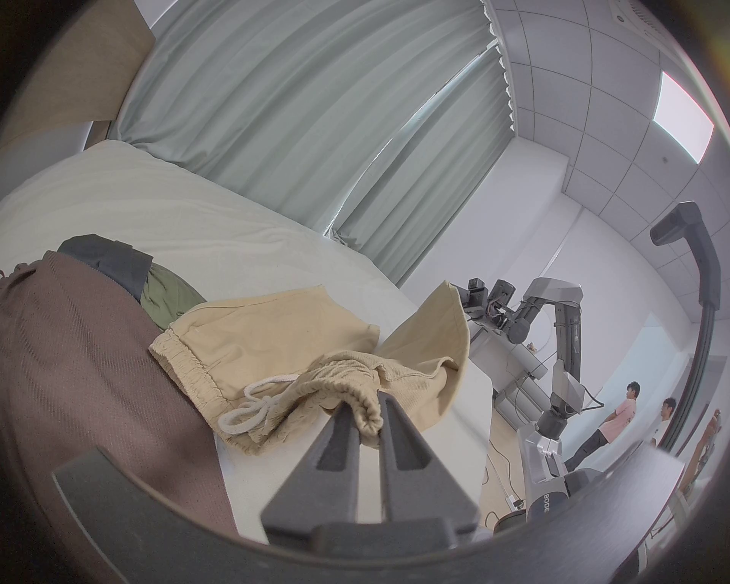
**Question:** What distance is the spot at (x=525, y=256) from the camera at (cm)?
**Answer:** 217

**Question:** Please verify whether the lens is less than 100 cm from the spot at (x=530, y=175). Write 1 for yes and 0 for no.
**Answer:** 0

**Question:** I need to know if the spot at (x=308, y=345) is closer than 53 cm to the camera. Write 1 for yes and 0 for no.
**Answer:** 1

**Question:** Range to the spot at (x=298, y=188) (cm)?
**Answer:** 110

